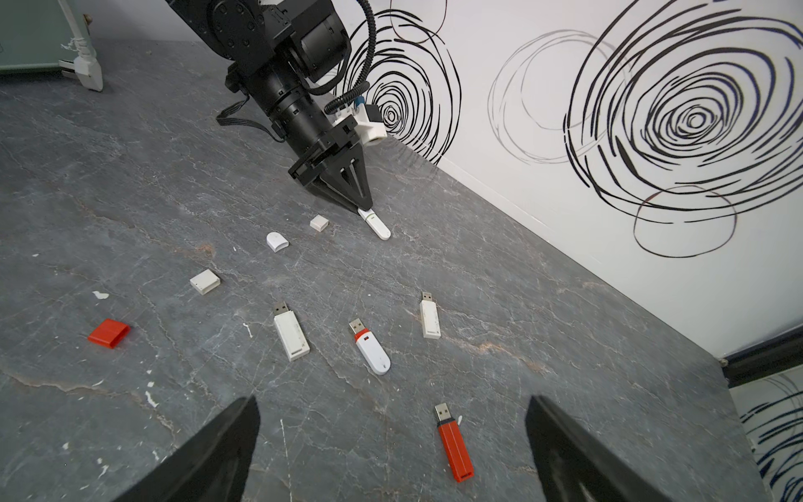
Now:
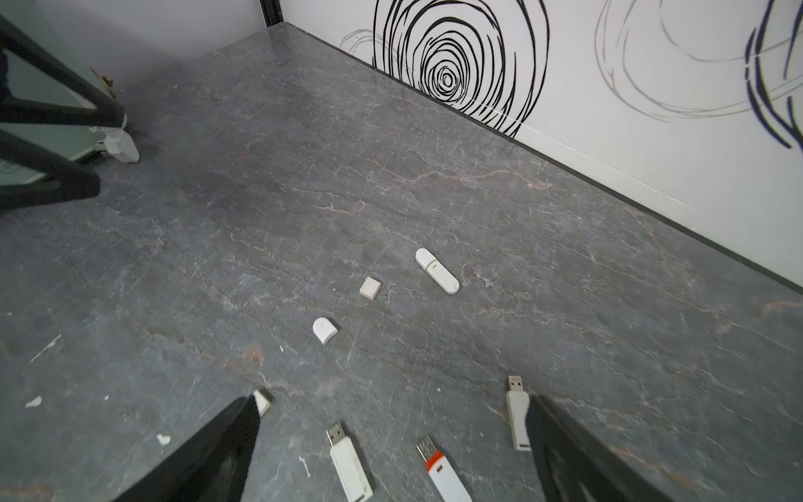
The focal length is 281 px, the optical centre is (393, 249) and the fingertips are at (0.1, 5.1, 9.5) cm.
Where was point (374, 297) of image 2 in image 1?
[322, 230]
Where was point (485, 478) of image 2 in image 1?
[400, 352]
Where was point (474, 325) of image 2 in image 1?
[399, 261]
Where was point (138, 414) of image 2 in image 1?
[72, 273]
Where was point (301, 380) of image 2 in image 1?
[251, 272]
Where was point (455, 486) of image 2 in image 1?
[378, 350]
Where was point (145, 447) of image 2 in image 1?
[77, 298]
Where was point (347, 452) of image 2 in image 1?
[290, 320]
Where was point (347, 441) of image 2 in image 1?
[290, 313]
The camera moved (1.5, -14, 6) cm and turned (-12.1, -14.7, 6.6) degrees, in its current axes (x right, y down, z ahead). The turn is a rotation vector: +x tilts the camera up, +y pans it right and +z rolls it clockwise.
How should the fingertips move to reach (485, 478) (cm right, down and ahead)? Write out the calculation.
Same point in image 1: (400, 352)
Lens distortion: small
With the camera's turn undone = (400, 352) rotated by (12.1, 14.7, -6.6) degrees = (481, 286)
Disparity in y = 286 − 478 = -192 px
Pixels from centre = 286 − 249 = 37 px
Depth = (focal length × move down − pixels from centre × move ahead) / disparity = (281 × (-14) − 37 × 6) / (-192) = (-3934 − 222) / (-192) = -4156 / (-192) = 21.6 cm
Right of the camera ≈ 7.1 cm
Down from the camera ≈ 16.4 cm
From the fingertips = (right, down, depth) − fingertips = (7.1, 16.4, 21.6) − (0.1, 5.1, 9.5) = (7.0, 11.3, 12.1) cm
Between the fingers? no
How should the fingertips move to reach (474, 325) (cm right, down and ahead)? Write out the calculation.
Same point in image 1: (399, 261)
Lens distortion: small
With the camera's turn undone = (399, 261) rotated by (12.1, 14.7, -6.6) degrees = (472, 195)
Disparity in y = 195 − 325 = -130 px
Pixels from centre = 195 − 249 = -54 px
Depth = (focal length × move down − pixels from centre × move ahead) / disparity = (281 × (-14) − (-54) × 6) / (-130) = (-3934 − (-324)) / (-130) = -3610 / (-130) = 27.8 cm
Right of the camera ≈ 8.0 cm
Down from the camera ≈ 7.0 cm
From the fingertips = (right, down, depth) − fingertips = (8.0, 7.0, 27.8) − (0.1, 5.1, 9.5) = (7.9, 1.9, 18.3) cm
Between the fingers? no
